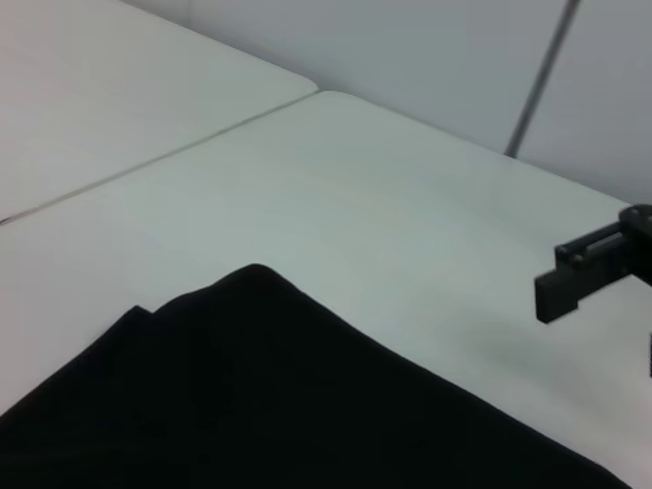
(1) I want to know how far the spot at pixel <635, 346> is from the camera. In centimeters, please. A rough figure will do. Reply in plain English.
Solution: The z-distance from the camera to the spot at pixel <635, 346> is 52 centimeters.
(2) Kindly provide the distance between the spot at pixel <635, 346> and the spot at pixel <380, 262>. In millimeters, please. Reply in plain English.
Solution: The Euclidean distance from the spot at pixel <635, 346> to the spot at pixel <380, 262> measures 166 millimeters.
